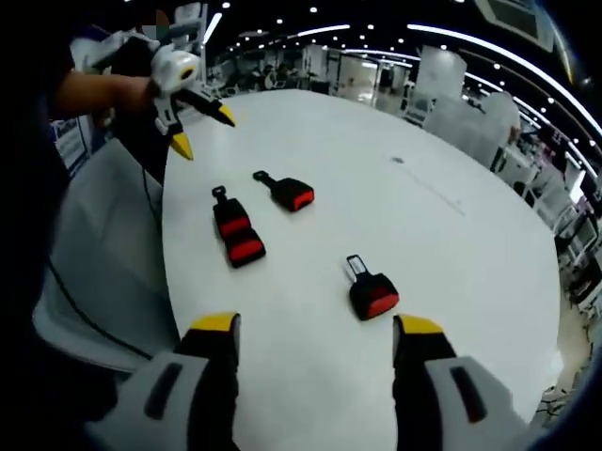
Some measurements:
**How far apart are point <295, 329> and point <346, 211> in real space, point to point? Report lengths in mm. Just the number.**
215

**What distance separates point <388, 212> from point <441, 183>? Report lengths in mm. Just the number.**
269

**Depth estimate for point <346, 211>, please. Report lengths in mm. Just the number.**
343

